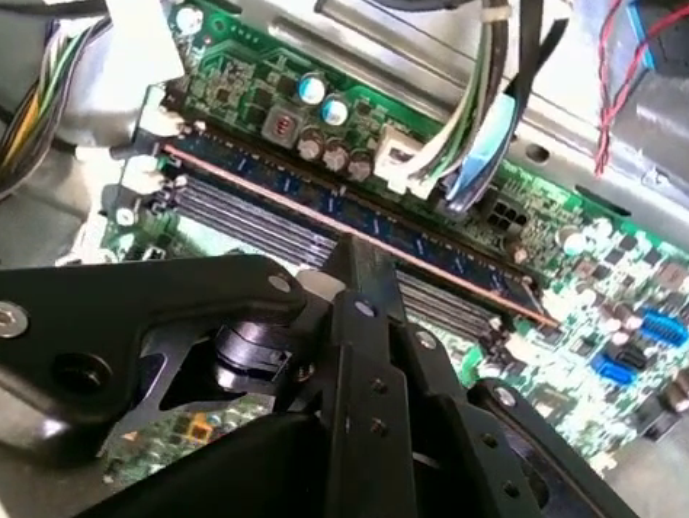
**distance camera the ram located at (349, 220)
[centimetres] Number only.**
17.9

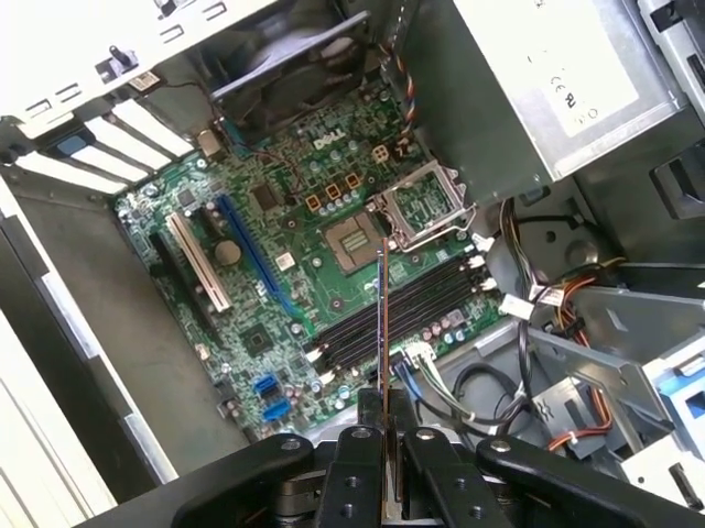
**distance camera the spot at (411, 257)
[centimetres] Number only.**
36.2

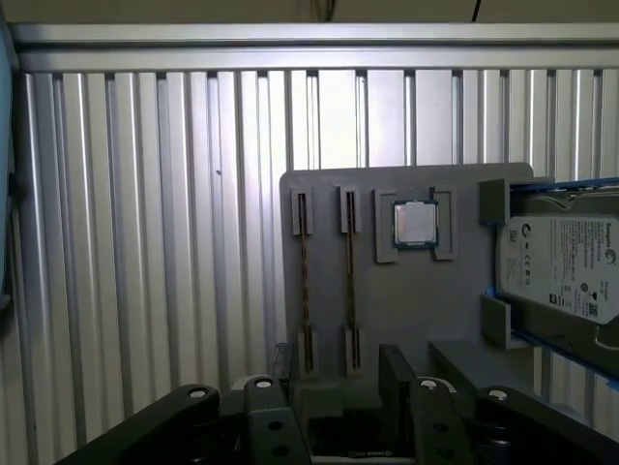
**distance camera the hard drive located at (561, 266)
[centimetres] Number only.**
23.4

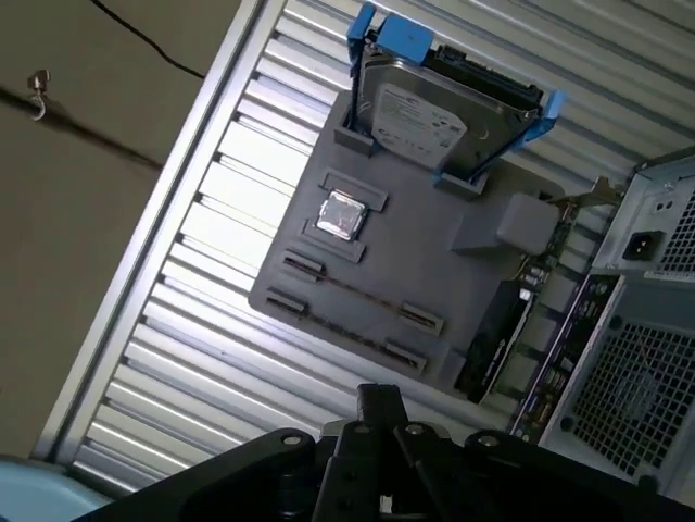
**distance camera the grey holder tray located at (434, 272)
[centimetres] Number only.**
37.1

